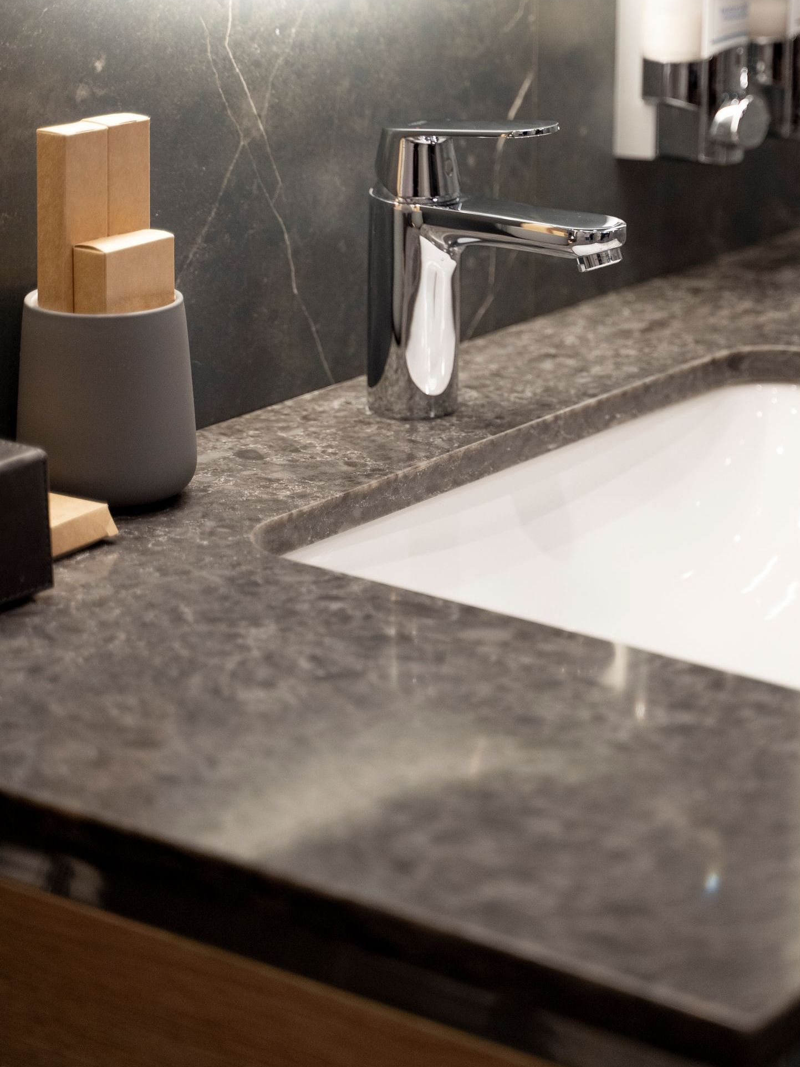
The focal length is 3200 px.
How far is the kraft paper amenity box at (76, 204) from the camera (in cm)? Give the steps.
Endpoints: (72, 122), (72, 311)
Real span: about 9.0 cm
Span in pixels = 311 - 122 = 189 px
Depth = focal length * real span / span in pixels = 3200 * 9.0 / 189 = 152.4 cm
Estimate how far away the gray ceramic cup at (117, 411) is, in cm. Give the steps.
Endpoints: (112, 314), (112, 505)
Real span: about 9.2 cm
Span in pixels = 505 - 314 = 191 px
Depth = focal length * real span / span in pixels = 3200 * 9.2 / 191 = 154.1 cm
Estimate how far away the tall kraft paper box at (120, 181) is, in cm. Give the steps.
Endpoints: (115, 113), (137, 230)
Real span: about 5.7 cm
Span in pixels = sqrt((137 - 115)^2 + (230 - 113)^2) = 119 px
Depth = focal length * real span / span in pixels = 3200 * 5.7 / 119 = 153.3 cm
